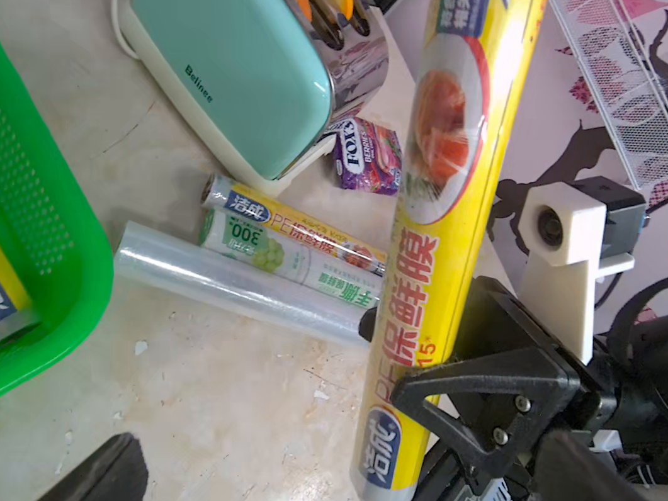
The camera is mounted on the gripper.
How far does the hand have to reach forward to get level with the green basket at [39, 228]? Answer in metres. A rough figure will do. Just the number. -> 0.22
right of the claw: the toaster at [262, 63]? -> no
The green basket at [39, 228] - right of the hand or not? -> no
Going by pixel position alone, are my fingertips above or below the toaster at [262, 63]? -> below
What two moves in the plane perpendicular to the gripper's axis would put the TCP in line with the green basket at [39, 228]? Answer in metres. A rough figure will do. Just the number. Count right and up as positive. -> (-0.23, -0.06)
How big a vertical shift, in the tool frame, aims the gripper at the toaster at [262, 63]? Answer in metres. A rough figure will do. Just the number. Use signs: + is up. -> 0.03
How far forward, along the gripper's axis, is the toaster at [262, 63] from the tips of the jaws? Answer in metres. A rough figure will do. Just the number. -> 0.37
